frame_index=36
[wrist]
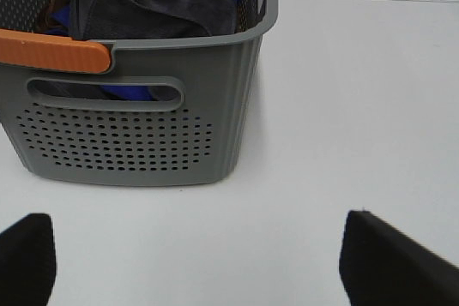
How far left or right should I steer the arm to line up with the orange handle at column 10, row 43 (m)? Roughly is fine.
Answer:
0.12 left
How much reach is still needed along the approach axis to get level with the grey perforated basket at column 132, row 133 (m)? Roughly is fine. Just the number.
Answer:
0.24
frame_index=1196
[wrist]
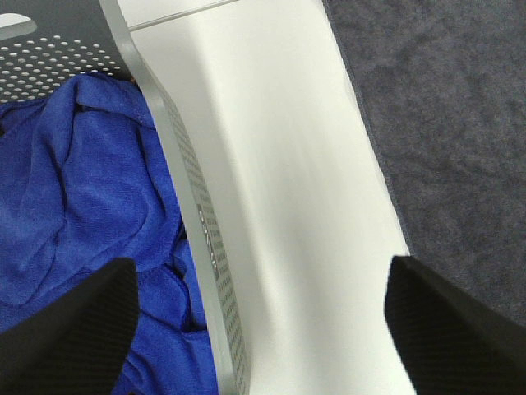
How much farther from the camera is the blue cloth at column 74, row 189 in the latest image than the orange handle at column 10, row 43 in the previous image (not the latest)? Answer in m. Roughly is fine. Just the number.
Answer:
0.06
